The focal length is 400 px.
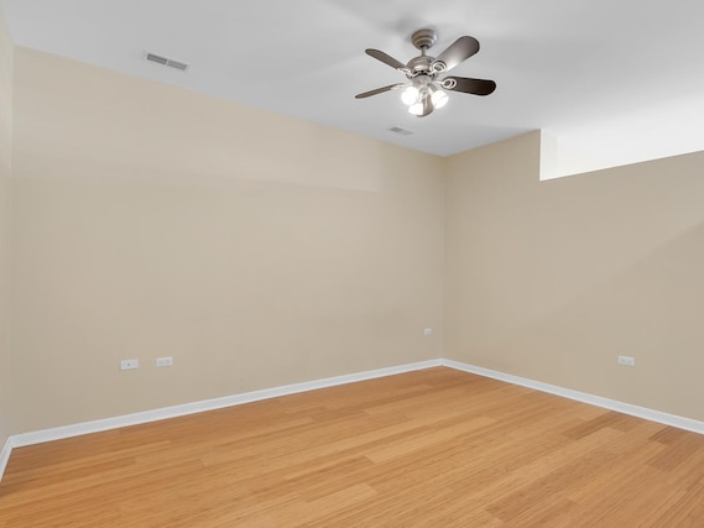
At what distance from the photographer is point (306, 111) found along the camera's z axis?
4121mm

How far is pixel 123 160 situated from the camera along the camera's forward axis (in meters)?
3.35

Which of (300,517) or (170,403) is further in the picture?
(170,403)

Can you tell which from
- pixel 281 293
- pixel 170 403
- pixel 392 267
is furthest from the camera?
pixel 392 267

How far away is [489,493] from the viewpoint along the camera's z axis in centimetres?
242

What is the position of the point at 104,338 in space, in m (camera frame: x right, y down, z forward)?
(-2.00, 0.60, 3.25)

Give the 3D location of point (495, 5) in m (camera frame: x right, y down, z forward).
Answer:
(0.88, -1.59, 2.49)

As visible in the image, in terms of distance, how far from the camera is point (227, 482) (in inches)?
98.6

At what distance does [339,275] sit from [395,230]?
3.38 ft

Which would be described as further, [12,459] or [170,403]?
[170,403]

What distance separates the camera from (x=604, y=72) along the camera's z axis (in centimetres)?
321

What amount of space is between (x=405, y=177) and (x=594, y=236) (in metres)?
2.27

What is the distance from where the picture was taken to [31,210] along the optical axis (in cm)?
298

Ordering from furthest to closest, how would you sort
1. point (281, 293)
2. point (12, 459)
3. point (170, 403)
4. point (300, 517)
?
point (281, 293)
point (170, 403)
point (12, 459)
point (300, 517)

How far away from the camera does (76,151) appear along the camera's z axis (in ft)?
10.4

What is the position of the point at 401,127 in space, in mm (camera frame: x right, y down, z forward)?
(557, -1532, 4555)

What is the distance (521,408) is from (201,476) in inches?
113

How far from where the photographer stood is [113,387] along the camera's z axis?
328 cm

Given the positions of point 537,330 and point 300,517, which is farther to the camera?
point 537,330

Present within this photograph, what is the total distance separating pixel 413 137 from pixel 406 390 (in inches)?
116

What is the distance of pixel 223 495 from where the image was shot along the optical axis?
237 cm

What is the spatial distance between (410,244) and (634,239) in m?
2.40

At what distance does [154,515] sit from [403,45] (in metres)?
3.36
